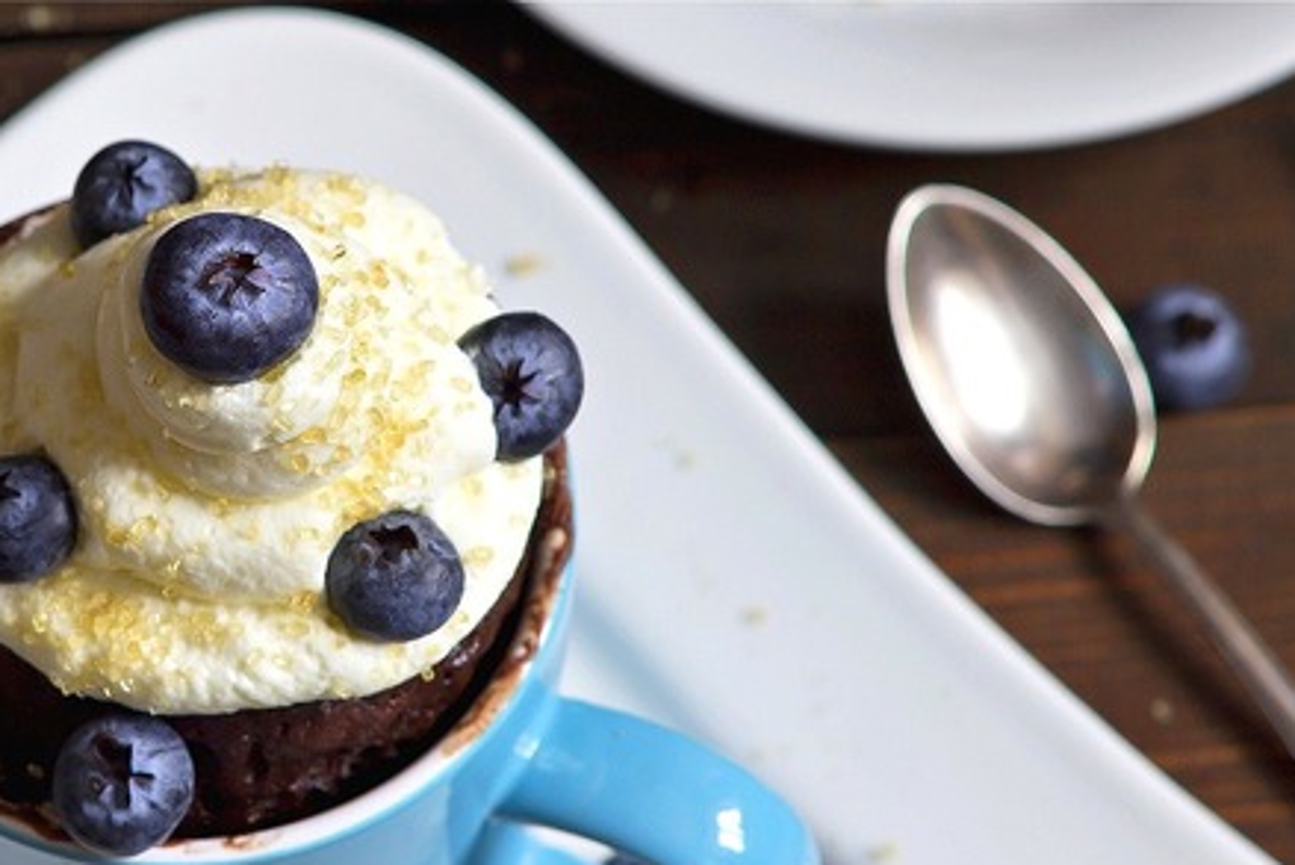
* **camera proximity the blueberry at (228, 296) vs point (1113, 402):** The blueberry at (228, 296)
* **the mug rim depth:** 39.0 cm
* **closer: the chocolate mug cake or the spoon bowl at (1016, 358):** The chocolate mug cake
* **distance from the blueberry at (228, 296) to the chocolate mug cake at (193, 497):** 2.9 cm
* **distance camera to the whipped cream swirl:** 37.5 cm
